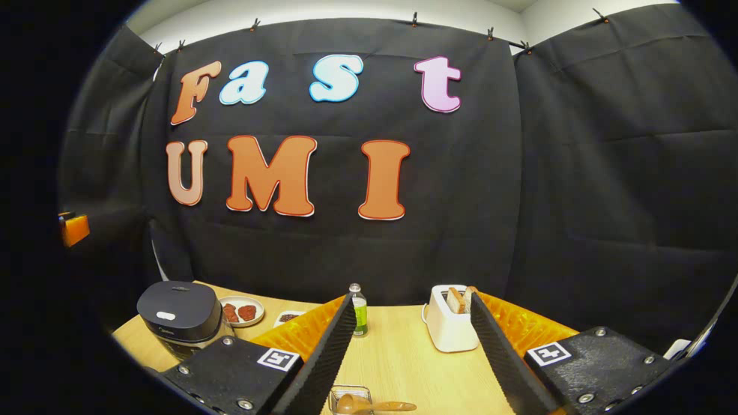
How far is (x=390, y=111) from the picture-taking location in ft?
2.65

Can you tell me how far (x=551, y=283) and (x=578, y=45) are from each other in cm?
102.4

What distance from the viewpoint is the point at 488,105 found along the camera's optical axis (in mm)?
803

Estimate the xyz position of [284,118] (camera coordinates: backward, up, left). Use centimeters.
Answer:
(-79.3, 36.0, 32.5)

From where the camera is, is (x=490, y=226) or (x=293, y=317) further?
(x=490, y=226)

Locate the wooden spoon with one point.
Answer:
(369, 406)

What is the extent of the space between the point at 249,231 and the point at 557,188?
1147 mm

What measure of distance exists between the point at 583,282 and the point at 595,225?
0.704 feet

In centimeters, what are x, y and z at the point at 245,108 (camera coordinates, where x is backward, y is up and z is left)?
(-77.5, 41.6, 50.3)

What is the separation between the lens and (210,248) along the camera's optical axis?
33.41 inches

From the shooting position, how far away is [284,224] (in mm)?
847

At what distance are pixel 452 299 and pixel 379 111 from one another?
2.404ft

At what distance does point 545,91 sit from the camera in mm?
646

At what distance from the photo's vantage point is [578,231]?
543mm

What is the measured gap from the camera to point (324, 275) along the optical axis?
0.88 m

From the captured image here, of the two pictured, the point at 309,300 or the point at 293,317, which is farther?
the point at 309,300

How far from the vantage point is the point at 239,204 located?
0.83 m
